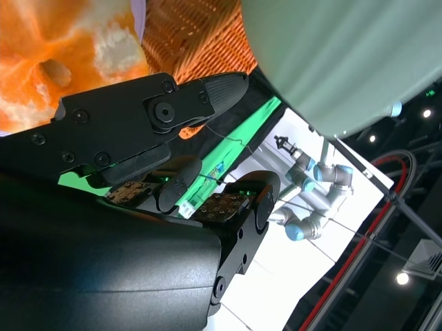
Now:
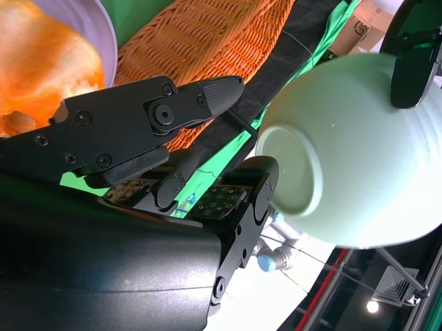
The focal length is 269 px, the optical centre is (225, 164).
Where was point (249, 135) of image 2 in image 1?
[279, 102]
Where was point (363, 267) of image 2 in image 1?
[394, 240]
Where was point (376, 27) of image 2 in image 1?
out of view
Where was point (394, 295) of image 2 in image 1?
[426, 268]
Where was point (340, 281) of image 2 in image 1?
[369, 252]
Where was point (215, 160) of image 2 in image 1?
[243, 128]
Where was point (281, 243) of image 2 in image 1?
[309, 213]
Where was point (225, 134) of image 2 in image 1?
[253, 101]
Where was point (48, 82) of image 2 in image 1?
[80, 23]
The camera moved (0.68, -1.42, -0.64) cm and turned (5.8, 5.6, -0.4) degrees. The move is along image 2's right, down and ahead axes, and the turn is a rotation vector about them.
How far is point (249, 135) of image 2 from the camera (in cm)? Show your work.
In image 1: (279, 102)
Lens distortion: small
Without the rotation = (279, 102) rotated by (-5.8, -5.6, 0.4) degrees = (252, 131)
Disparity in y = 131 - 135 = -4 px, too small to triangulate
Depth ≈ 97.8 cm
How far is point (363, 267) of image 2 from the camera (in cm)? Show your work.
In image 1: (394, 240)
Lens distortion: small
Without the rotation = (394, 240) rotated by (-5.8, -5.6, 0.4) degrees = (364, 266)
Disparity in x = 364 - 363 = 1 px, too small to triangulate
Depth ≈ 232.0 cm
